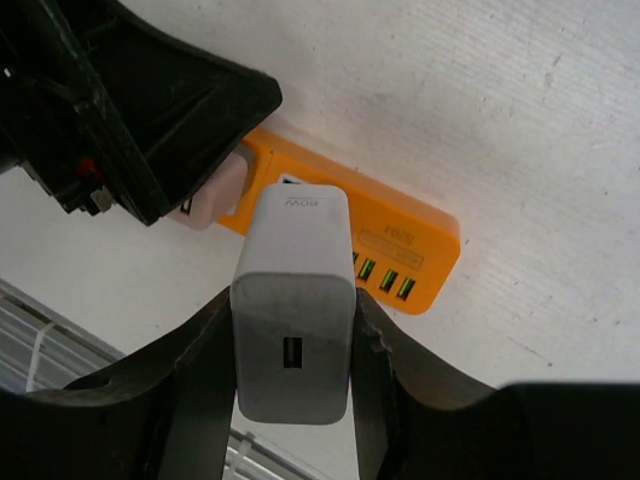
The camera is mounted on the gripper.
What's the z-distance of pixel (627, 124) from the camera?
219 mm

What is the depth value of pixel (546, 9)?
213 mm

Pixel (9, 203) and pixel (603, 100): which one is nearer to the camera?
Pixel (603, 100)

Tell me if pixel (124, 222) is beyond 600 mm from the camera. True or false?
False

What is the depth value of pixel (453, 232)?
229 mm

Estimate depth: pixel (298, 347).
122 mm

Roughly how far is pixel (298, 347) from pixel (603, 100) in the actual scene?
191 mm

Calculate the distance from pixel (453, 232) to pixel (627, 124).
94 mm

